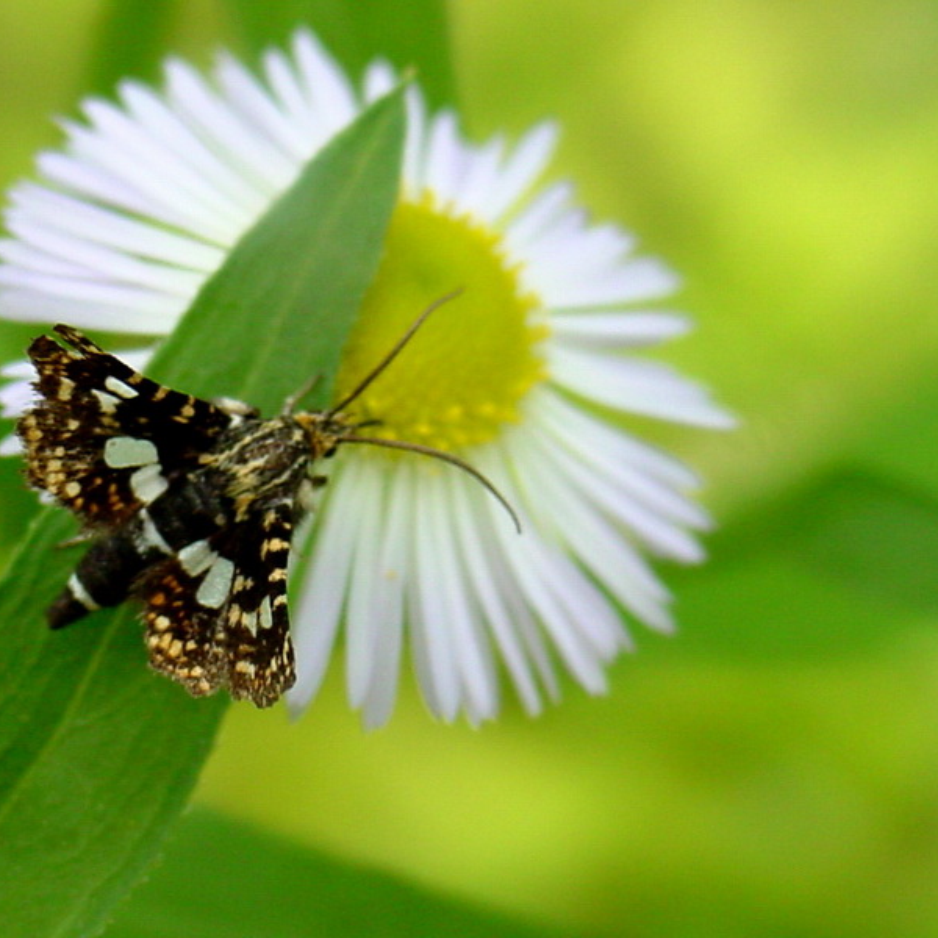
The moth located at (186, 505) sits 4.7 centimeters from the camera.
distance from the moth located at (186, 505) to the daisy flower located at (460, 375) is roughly 0.9 centimeters
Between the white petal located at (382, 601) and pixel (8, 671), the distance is 1.1 centimeters.
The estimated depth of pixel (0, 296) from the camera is 5.0 centimeters.
